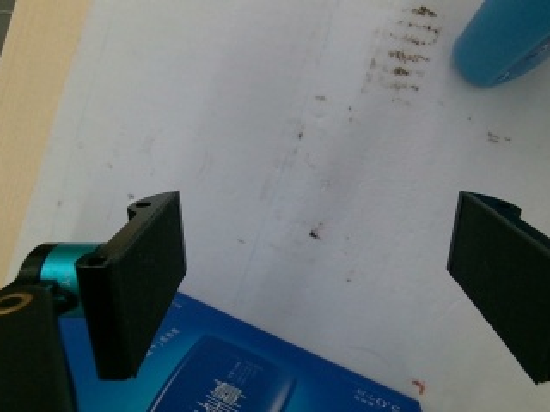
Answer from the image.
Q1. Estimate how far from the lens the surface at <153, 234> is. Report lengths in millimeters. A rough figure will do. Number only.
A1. 90

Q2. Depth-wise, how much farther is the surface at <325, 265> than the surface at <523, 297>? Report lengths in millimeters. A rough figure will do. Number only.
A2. 207

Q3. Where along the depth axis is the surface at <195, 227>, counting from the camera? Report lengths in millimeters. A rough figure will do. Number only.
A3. 304

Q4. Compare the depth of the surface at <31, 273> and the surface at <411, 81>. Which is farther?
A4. surface at <411, 81>

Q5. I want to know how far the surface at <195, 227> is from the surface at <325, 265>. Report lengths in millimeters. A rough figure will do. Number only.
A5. 109

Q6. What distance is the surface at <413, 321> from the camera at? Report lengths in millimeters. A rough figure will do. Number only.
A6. 272

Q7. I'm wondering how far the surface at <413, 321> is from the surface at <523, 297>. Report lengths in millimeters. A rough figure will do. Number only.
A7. 212

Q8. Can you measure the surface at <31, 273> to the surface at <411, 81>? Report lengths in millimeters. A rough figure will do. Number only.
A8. 264

